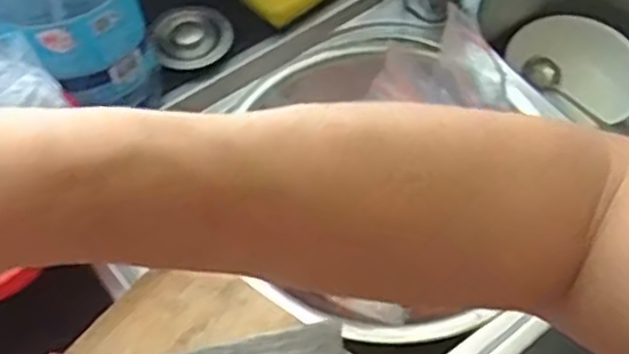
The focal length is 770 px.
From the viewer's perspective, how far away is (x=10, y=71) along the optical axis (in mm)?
551

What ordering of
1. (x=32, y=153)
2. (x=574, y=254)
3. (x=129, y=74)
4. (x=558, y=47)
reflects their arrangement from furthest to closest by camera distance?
(x=558, y=47) > (x=129, y=74) > (x=574, y=254) > (x=32, y=153)

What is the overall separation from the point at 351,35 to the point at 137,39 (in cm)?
23.1

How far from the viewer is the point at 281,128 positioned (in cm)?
24.0

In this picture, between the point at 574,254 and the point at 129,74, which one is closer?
the point at 574,254

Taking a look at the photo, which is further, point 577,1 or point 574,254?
point 577,1

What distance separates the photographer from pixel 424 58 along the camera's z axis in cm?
81.2

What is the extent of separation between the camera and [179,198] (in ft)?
0.71

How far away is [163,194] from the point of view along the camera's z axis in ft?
0.70

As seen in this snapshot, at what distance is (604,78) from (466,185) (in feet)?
2.58

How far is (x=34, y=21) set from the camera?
2.189ft

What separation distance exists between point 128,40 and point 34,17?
0.08 m

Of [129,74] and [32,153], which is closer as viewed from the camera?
[32,153]

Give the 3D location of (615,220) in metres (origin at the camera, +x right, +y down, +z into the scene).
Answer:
(0.107, 0.016, 0.266)

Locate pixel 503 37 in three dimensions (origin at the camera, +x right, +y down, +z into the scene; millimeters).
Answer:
(252, -185, 1013)

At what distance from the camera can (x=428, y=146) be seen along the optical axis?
0.26 m

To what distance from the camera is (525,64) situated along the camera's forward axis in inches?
39.15

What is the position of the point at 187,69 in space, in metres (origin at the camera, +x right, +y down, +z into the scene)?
(-0.126, -0.107, 0.786)

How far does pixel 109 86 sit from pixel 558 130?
500mm

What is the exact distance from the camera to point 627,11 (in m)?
0.96

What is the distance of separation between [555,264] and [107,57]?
19.05 inches

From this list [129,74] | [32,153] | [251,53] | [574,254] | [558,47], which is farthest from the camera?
[558,47]

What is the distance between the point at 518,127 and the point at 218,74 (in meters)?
0.56
